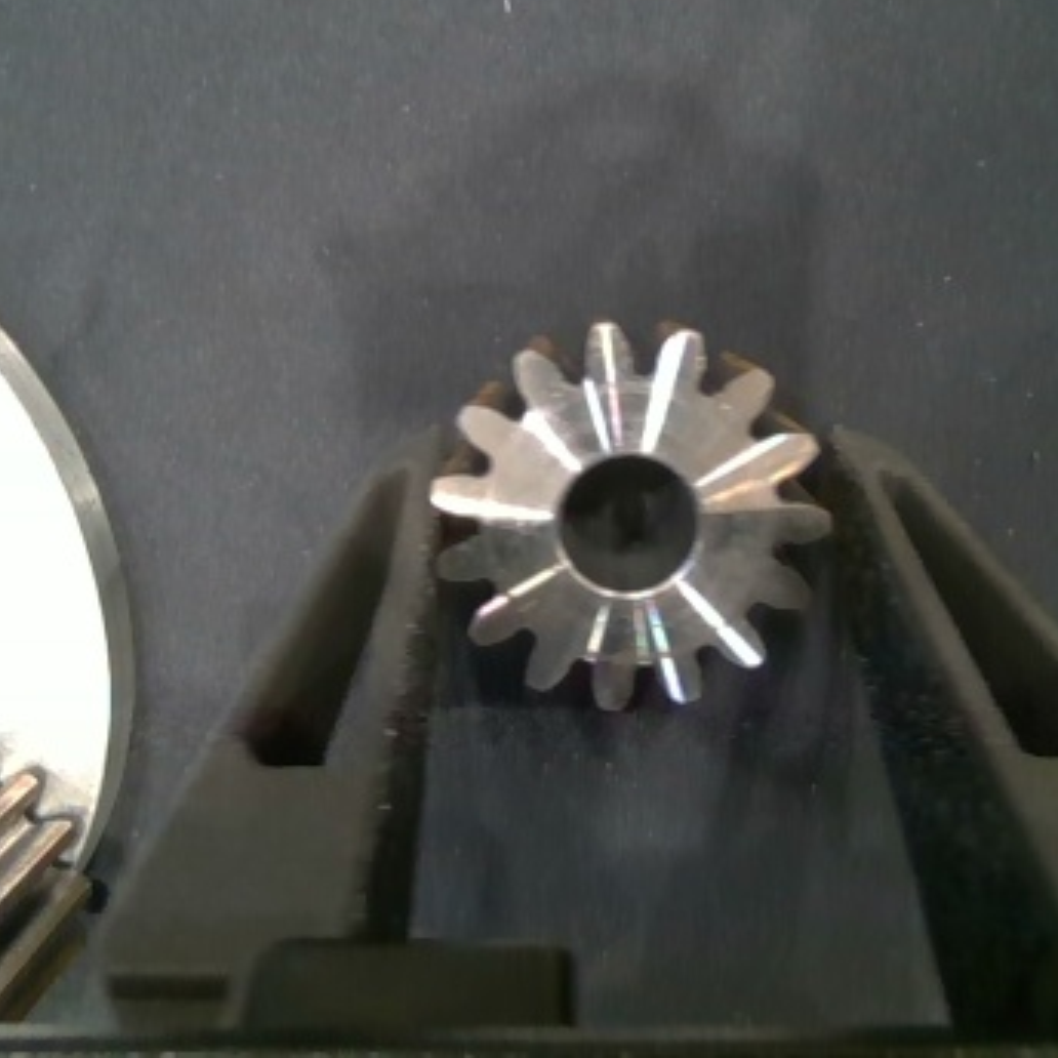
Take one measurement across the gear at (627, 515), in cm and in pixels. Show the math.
Physical size ≈ 3.8 cm
Opposite edges: (584, 660), (684, 330)
Size in pixels = √((684 - 584)² + (660 - 330)²) = 345 px
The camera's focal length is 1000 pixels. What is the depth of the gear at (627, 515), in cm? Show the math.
Depth = focal length · physical size / size in pixels = 1000 · 3.8 / 345 = 11.0 cm
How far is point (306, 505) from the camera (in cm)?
13.1
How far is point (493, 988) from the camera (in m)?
0.060
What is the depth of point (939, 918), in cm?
8.7
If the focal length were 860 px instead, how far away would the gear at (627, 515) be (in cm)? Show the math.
Depth = focal length · physical size / size in pixels = 860 · 3.8 / 345 = 9.5 cm
